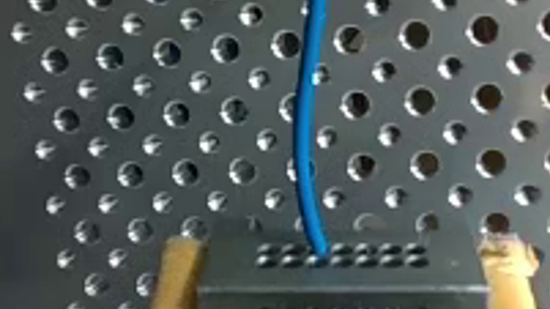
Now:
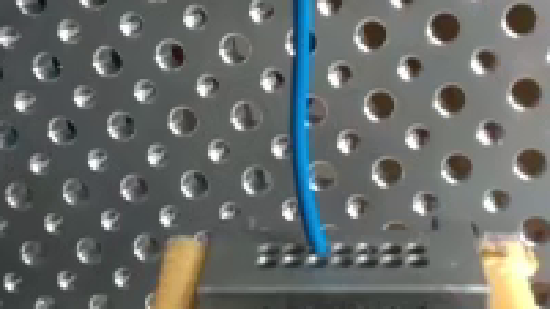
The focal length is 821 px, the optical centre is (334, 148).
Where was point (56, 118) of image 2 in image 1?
[180, 161]
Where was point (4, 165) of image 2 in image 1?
[127, 202]
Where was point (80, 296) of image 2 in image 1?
out of view
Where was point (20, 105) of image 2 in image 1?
[147, 147]
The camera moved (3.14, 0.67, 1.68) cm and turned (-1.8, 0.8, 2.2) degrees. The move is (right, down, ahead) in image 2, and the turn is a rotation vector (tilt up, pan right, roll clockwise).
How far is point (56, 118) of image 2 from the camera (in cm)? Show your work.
Same point in image 1: (180, 161)
Lens distortion: small
Without the rotation = (180, 161) rotated by (1.8, -0.8, -2.2) degrees = (168, 141)
Disparity in x = 168 - 56 = 112 px
Pixels from centre = 168 - 334 = -166 px
Depth = (focal length * move right - pixels from centre * move ahead) / disparity = (821 * 3.14 - (-166) * 1.68) / 112 = (2577.94 - (-278.88)) / 112 = 2856.82 / 112 = 25.5 cm
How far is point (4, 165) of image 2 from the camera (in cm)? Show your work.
Same point in image 1: (127, 202)
Lens distortion: small
Without the rotation = (127, 202) rotated by (1.8, -0.8, -2.2) degrees = (117, 184)
Disparity in x = 117 - 4 = 113 px
Pixels from centre = 117 - 334 = -217 px
Depth = (focal length * move right - pixels from centre * move ahead) / disparity = (821 * 3.14 - (-217) * 1.68) / 113 = (2577.94 - (-364.56)) / 113 = 2942.5 / 113 = 26.0 cm
